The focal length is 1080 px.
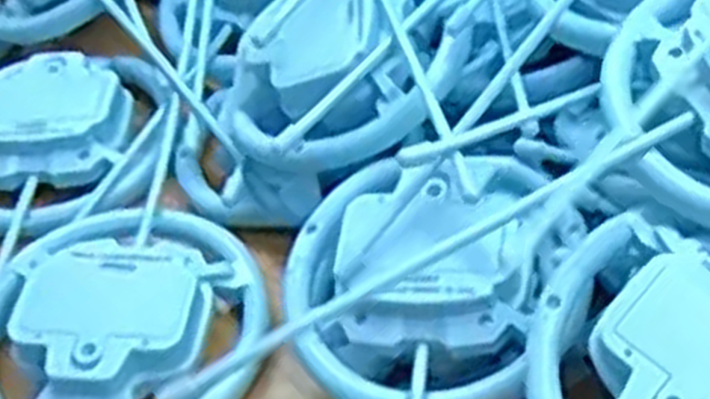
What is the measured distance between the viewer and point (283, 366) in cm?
41.3

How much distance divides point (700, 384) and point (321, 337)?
130mm

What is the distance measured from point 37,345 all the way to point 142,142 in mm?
113

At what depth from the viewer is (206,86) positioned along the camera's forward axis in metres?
0.489

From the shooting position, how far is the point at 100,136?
0.479 meters

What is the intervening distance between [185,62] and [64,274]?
12.4 cm

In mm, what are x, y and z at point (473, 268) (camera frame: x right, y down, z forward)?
(38, 22, 345)

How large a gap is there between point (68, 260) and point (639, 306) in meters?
0.216

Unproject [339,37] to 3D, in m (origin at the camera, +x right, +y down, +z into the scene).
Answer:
(-0.006, -0.062, 0.415)

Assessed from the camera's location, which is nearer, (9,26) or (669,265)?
(669,265)

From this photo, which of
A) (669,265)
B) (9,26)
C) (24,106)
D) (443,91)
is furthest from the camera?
(9,26)

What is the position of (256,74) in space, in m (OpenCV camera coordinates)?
(-0.038, -0.048, 0.428)

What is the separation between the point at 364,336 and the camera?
0.356m

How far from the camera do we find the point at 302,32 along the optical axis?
42.2 cm

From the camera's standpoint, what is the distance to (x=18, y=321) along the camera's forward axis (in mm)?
394

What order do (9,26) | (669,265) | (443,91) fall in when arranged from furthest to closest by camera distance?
1. (9,26)
2. (443,91)
3. (669,265)

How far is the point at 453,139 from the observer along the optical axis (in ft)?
1.154

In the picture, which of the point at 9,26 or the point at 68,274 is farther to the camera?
the point at 9,26

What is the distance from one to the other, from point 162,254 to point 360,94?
9.3 cm

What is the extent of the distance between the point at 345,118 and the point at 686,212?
144mm

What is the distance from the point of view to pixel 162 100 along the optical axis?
482 millimetres

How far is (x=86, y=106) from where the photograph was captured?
1.555ft
